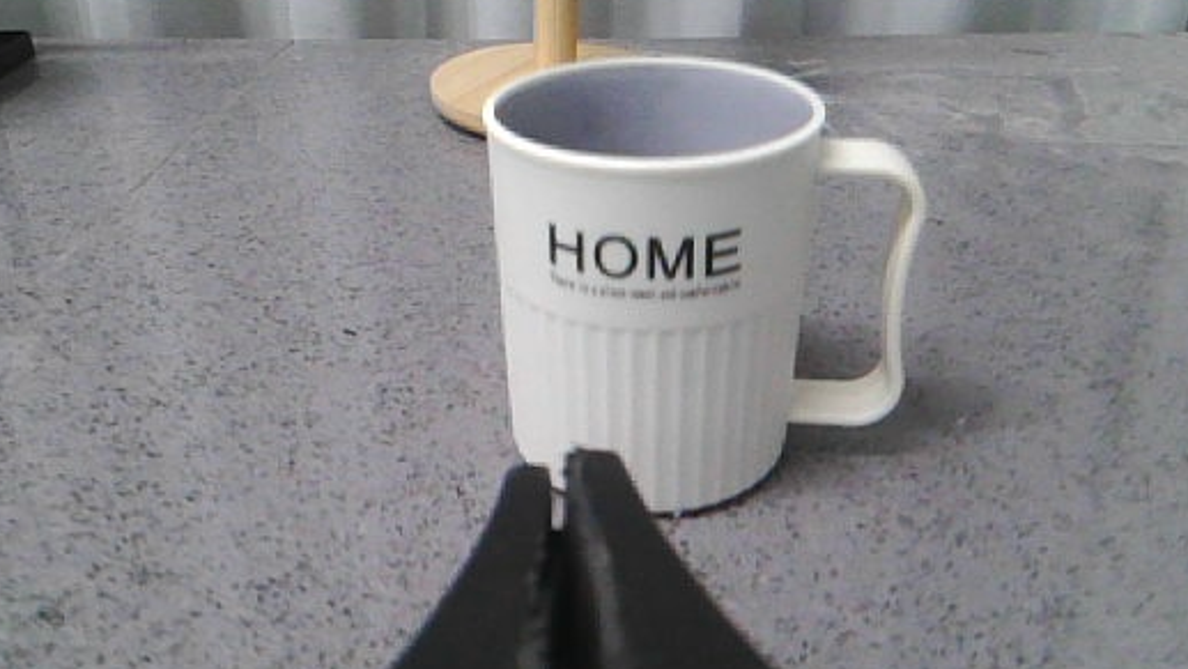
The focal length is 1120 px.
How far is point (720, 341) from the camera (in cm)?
25.5
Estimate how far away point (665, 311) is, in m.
0.248
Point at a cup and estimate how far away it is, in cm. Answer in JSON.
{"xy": [651, 178], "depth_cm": 23.2}
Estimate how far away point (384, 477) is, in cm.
29.3
